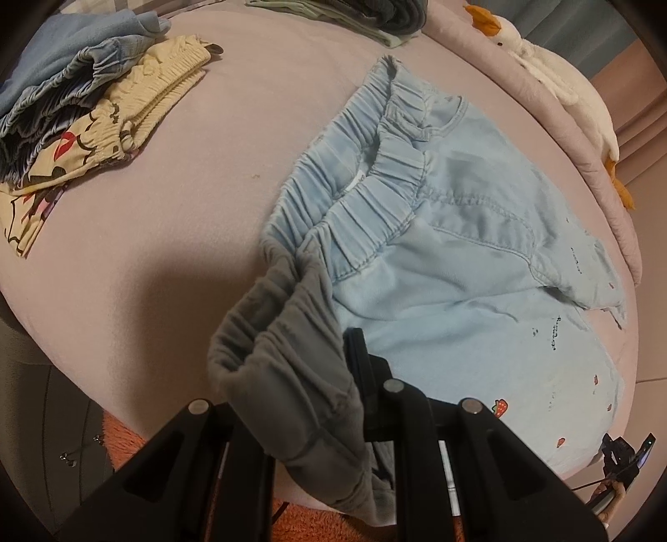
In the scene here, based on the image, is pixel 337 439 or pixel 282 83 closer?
pixel 337 439

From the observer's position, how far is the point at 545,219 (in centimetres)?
17.3

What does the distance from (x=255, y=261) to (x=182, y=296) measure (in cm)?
4.5

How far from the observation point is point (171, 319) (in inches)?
4.52

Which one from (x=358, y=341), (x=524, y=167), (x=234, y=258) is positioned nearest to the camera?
(x=358, y=341)

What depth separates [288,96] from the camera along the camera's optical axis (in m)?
0.173

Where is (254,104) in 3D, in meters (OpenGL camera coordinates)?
(-0.062, 0.134, -0.165)

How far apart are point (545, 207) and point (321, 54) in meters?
0.269

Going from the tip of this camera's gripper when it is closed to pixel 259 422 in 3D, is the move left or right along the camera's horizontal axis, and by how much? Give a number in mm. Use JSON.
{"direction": "left", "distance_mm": 18}

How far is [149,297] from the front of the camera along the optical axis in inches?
4.47

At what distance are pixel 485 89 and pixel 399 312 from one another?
0.364 meters

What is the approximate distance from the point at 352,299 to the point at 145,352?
0.382ft

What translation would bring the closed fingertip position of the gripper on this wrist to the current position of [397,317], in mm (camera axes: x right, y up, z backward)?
(36, 10, -7)

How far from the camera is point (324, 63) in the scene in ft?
0.619

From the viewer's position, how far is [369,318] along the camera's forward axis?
0.133 metres

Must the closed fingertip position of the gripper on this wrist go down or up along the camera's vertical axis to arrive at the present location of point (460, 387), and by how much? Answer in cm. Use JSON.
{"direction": "down", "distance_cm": 3.8}

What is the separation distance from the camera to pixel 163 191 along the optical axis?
13.0 cm

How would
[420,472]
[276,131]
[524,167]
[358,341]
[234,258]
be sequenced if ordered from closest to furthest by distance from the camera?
[420,472] < [358,341] < [234,258] < [276,131] < [524,167]

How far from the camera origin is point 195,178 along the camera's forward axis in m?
0.138

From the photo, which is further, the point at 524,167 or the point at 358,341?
the point at 524,167

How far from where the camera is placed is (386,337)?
0.136 metres

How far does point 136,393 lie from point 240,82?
0.247m

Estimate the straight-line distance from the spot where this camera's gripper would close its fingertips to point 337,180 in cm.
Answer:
9.0

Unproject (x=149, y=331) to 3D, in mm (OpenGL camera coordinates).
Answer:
(-99, -31, -109)

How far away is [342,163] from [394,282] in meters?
0.078

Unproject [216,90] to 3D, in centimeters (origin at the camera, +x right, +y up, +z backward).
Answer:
(-10.0, 15.8, -16.2)

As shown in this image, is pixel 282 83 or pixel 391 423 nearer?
pixel 391 423
